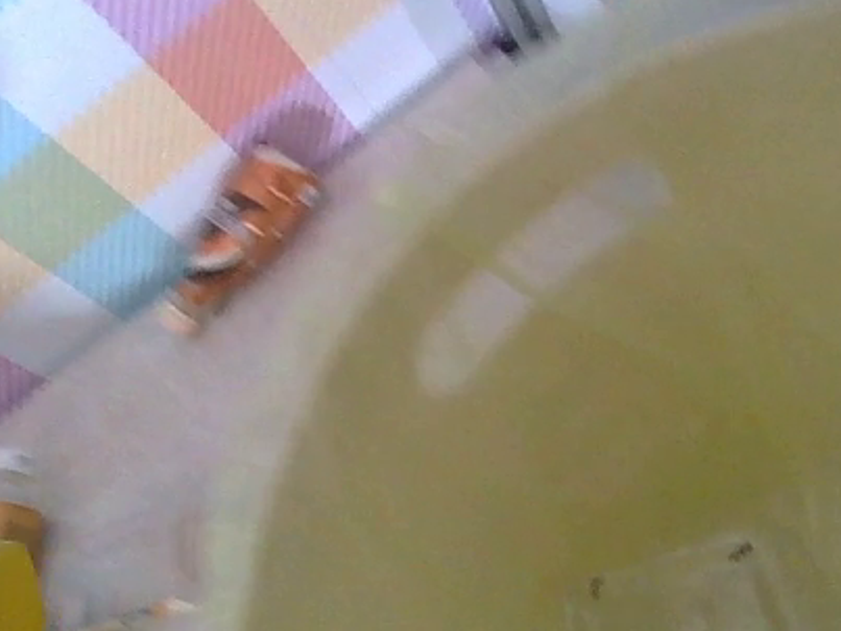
Fingertips to the bin at (714, 184), what's the distance? Distance is 14.7 centimetres.
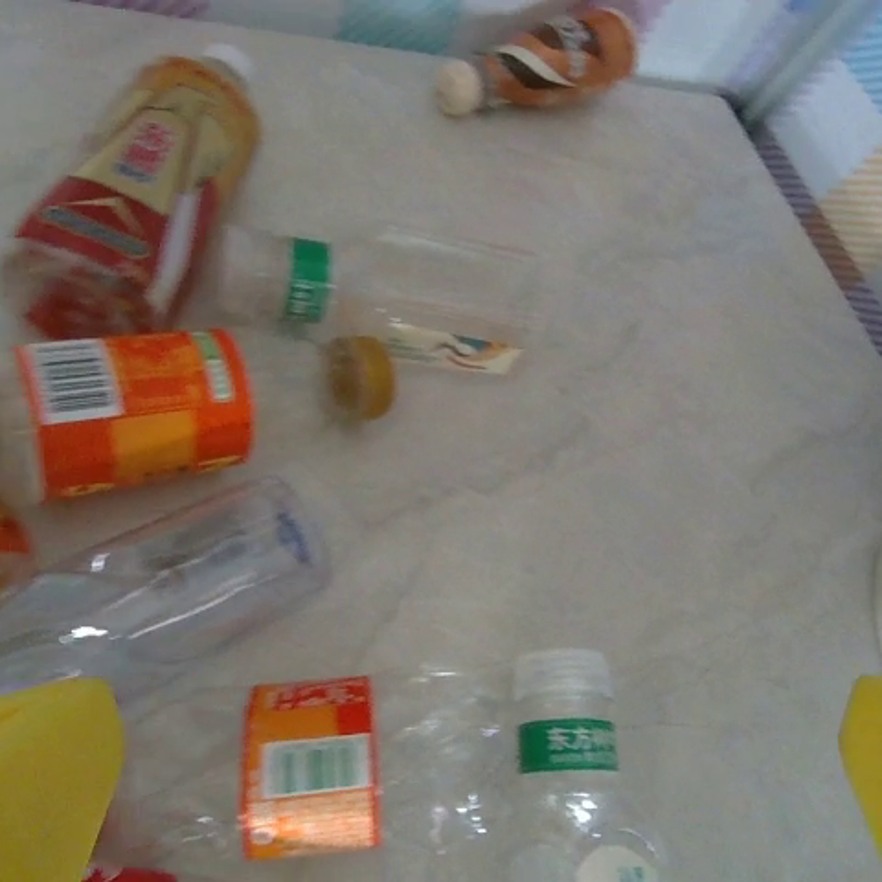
Fingertips to the loose brown cap at (361, 373), what's the distance? Distance is 24.5 centimetres.
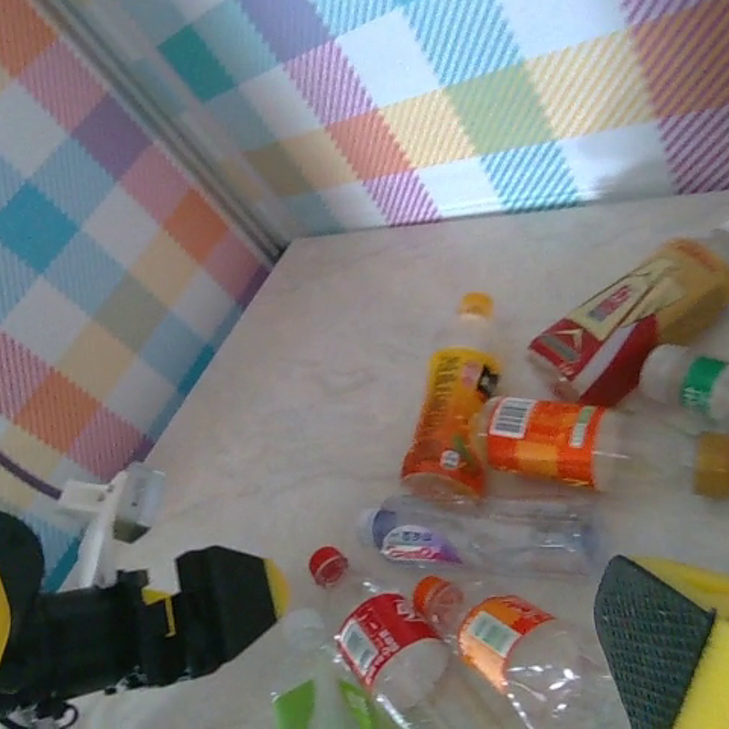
Fingertips to the orange-label bottle at (558, 441), what's the distance? Distance is 36.2 centimetres.
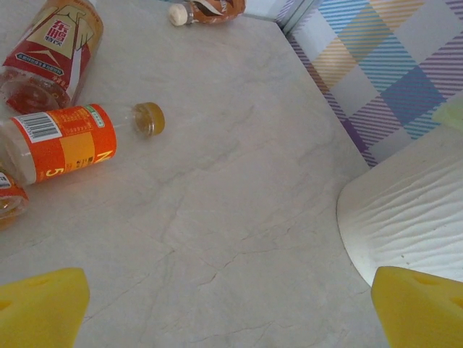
Fingertips to the orange-labelled bottle at (65, 143), what's the distance? Distance is 21.6 centimetres.
